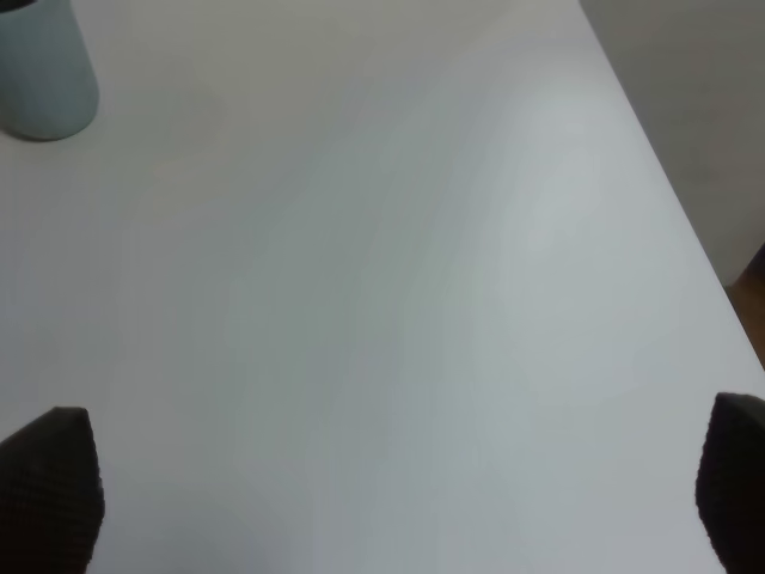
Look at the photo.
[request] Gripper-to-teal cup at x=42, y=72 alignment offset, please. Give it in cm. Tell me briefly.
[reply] Approximately 18.6 centimetres to the left and 3.3 centimetres up.
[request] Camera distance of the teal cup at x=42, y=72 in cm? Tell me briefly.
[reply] I'd say 39.3 centimetres.
